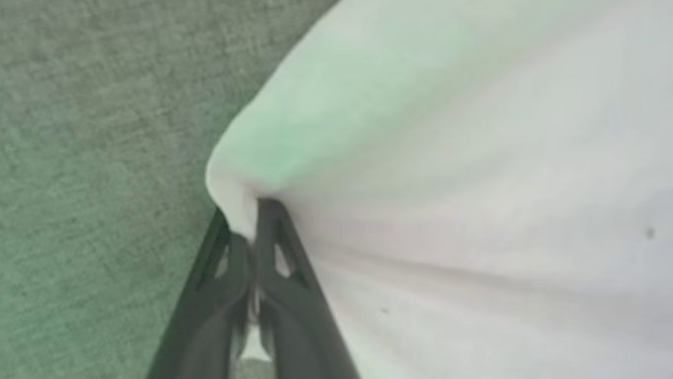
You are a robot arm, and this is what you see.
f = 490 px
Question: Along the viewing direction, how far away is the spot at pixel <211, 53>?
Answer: Approximately 0.068m.

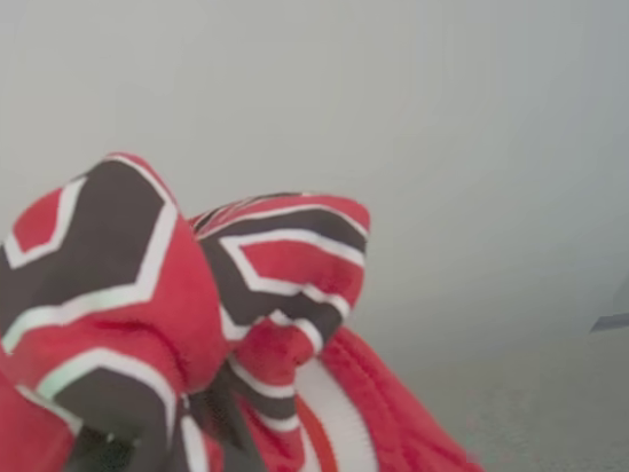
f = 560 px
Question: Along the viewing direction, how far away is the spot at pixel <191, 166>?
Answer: Approximately 0.481m.

